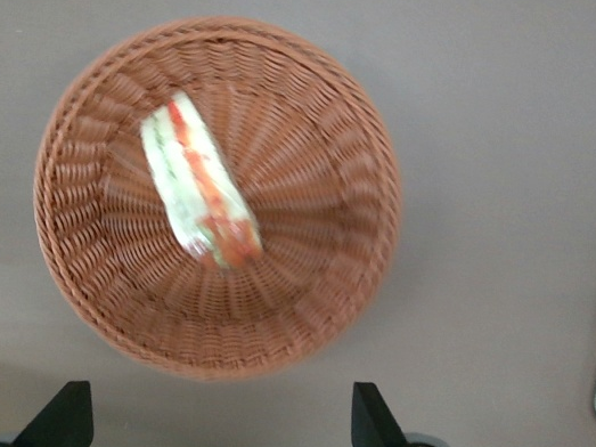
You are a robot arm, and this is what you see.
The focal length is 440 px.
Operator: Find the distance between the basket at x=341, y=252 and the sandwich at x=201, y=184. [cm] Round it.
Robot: 16 cm
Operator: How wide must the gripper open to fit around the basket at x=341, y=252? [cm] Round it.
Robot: 29 cm
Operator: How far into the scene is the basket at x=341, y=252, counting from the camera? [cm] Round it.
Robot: 40 cm
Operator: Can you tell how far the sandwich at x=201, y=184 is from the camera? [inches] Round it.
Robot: 12 in
